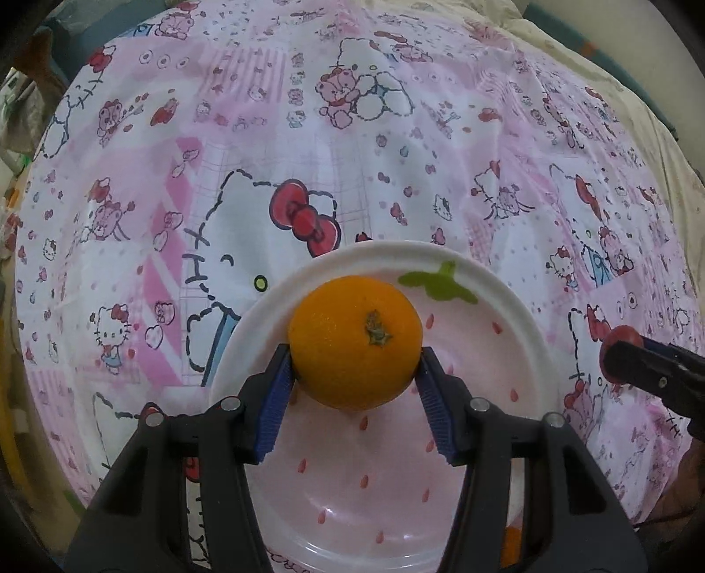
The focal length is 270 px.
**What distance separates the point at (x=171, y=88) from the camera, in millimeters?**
158

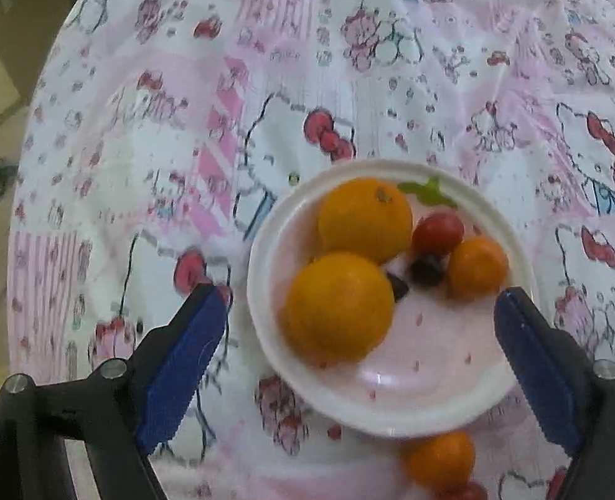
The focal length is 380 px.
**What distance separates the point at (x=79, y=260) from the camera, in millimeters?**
241

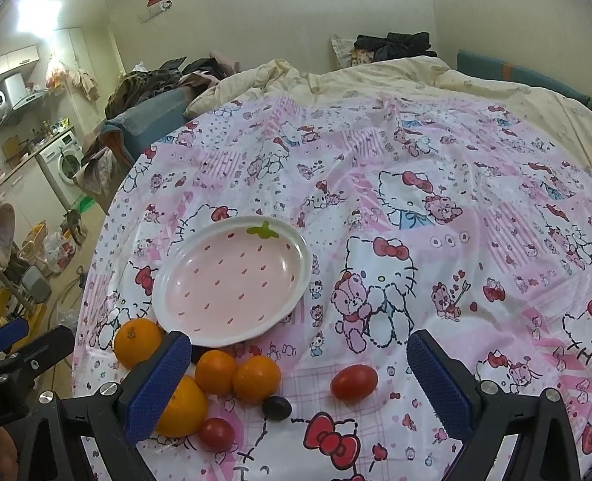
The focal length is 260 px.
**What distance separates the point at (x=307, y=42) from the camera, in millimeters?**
1276

